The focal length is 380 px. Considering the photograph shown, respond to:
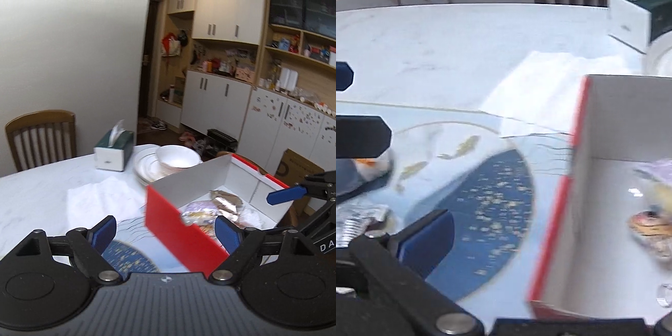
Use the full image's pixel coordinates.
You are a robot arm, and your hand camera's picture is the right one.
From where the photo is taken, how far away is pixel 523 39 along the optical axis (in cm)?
57.2

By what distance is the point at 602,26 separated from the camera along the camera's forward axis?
56.1cm

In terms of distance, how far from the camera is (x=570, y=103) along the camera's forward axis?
1.479 ft

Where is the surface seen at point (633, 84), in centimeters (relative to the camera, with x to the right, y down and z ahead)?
(11.0, -7.0, 30.7)

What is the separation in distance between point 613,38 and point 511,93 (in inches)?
7.48

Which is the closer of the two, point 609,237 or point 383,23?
point 609,237

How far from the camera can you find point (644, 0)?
454 millimetres

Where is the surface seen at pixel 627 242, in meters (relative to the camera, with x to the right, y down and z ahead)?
(0.105, 0.067, 0.318)

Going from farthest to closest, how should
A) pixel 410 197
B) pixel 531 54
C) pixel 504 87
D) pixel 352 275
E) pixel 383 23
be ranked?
pixel 383 23, pixel 531 54, pixel 504 87, pixel 410 197, pixel 352 275

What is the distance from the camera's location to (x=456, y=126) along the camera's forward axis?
0.466m

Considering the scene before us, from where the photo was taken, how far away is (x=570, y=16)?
23.59 inches

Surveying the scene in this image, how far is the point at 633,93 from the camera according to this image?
313 mm

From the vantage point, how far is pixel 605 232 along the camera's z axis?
33.0cm

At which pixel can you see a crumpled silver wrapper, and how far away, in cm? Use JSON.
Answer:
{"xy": [356, 220], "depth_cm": 37.2}

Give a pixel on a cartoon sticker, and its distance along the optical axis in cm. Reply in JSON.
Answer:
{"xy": [653, 226], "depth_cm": 29.3}

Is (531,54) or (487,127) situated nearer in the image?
(487,127)

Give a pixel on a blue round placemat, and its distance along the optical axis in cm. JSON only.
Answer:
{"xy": [486, 200], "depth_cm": 38.4}

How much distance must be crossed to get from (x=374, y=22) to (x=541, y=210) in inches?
23.21

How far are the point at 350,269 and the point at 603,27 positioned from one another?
0.569 metres

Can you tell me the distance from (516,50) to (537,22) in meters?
0.088
